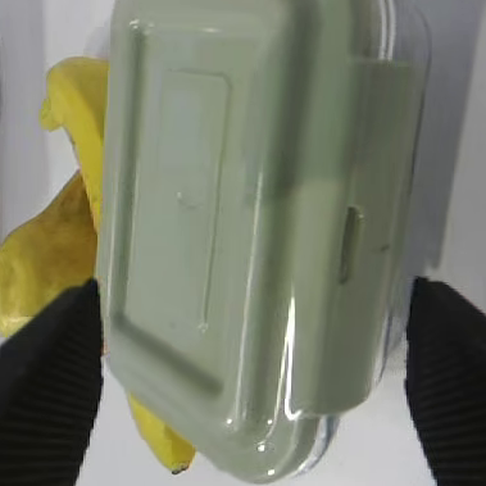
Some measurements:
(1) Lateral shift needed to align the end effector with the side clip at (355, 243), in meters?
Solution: right 0.024
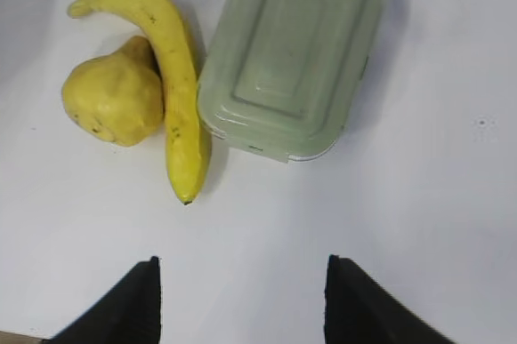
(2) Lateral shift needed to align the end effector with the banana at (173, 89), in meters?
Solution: left 0.045
